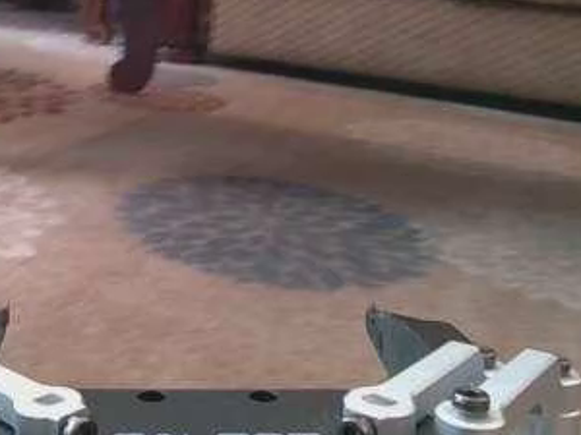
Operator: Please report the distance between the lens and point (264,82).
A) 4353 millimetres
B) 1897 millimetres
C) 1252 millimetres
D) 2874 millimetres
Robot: B)
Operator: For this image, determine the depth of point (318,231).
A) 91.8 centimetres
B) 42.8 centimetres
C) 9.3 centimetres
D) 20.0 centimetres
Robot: A)
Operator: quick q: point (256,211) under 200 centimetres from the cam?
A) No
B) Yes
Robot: B)
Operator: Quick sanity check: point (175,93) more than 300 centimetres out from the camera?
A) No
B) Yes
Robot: A)
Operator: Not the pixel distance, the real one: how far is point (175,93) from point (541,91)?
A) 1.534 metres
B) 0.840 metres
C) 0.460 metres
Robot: B)
